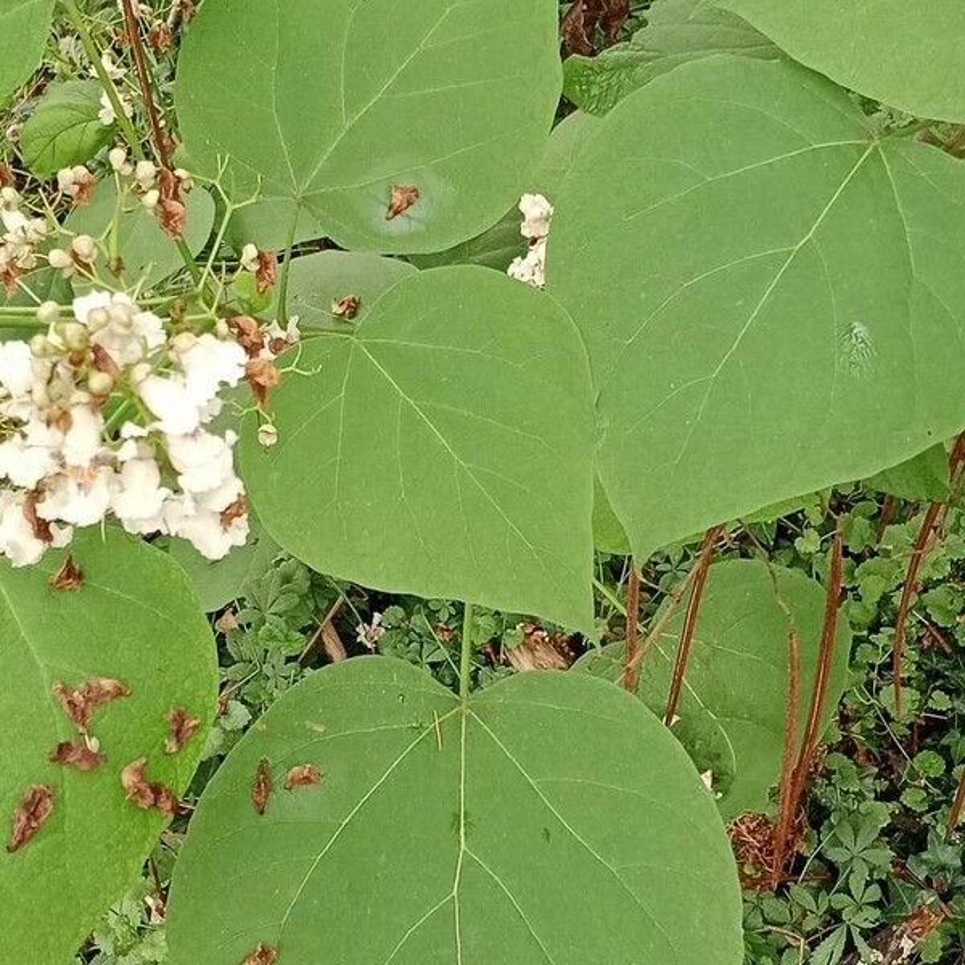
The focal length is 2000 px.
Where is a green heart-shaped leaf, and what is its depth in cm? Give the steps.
Position in the image: (457, 832)
Opposite edges: (192, 832), (722, 832)
Size in the image = 722 - 192 = 530 px
Physical size ≈ 21.0 cm
Distance from the camera = focal length * physical size / size in the image = 2000 * 21.0 / 530 = 79.2 cm
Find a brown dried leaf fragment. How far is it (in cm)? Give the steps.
Position in the image: (87, 698)
Opposite edges: (61, 706), (126, 684)
Size in the image = sqrt((126 - 61)^2 + (706 - 684)^2) = 69 px
Physical size ≈ 2.5 cm
Distance from the camera = focal length * physical size / size in the image = 2000 * 2.5 / 69 = 72.5 cm
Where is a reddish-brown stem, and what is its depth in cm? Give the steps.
Position in the image: (822, 671)
Opposite edges: (793, 813), (838, 520)
Size in the image = sqrt((838 - 793)^2 + (813 - 520)^2) = 296 px
Physical size ≈ 13.6 cm
Distance from the camera = focal length * physical size / size in the image = 2000 * 13.6 / 296 = 91.9 cm
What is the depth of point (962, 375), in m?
0.70
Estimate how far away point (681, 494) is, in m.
0.70
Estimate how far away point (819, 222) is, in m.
0.73
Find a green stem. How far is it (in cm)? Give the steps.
Position in the image: (465, 655)
Opposite edges: (464, 705), (468, 603)
Size in the image = sqrt((468 - 464)^2 + (705 - 603)^2) = 102 px
Physical size ≈ 4.2 cm
Distance from the camera = focal length * physical size / size in the image = 2000 * 4.2 / 102 = 82.4 cm
